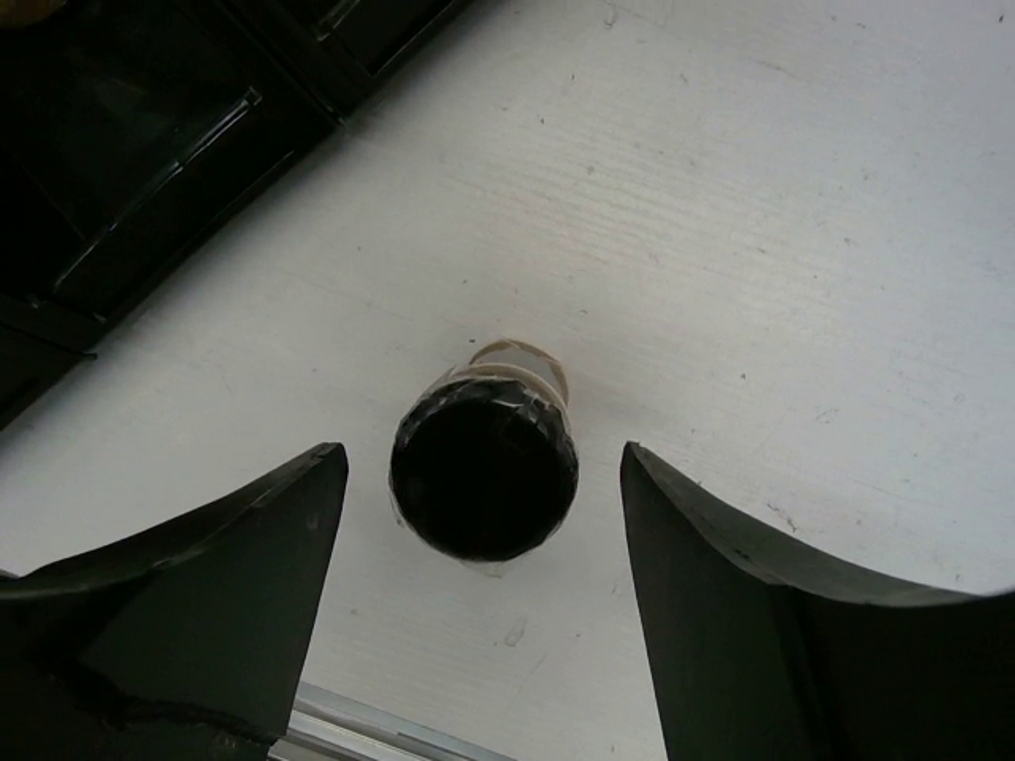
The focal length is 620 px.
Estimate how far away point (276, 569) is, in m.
0.108
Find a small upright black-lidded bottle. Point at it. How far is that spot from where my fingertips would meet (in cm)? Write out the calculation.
Where the fingertips would meet: pixel (481, 459), depth ~ 14.9 cm
Small upright black-lidded bottle: pixel (484, 468), depth ~ 13.1 cm
Ahead = object depth - fingertip depth = 13.1 - 14.9 = -1.8 cm
Right of the fingertips ~ 0.1 cm
Down from the fingertips ~ 0.0 cm
Total distance = sqrt(ahead**2 + right**2 + down**2) = sqrt((-1.8)**2 + 0.1**2 + 0.0**2) = 1.8 cm
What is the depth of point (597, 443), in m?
0.236
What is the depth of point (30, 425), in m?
0.253
